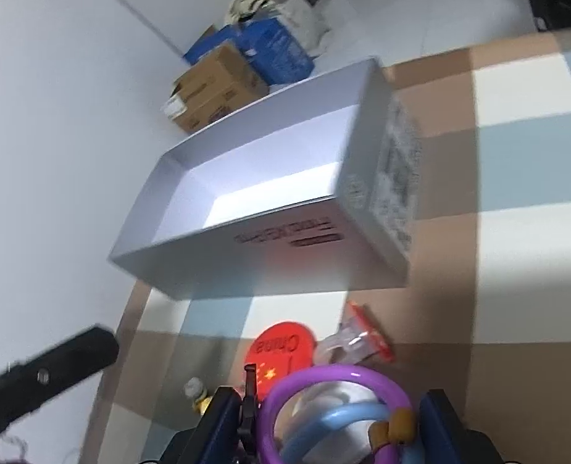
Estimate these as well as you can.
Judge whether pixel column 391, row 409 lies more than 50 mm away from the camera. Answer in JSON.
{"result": true}
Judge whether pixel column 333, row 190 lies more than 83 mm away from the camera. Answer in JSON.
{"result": true}
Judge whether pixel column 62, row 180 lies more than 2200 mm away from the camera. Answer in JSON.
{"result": false}
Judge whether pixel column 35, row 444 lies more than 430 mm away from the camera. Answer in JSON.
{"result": true}
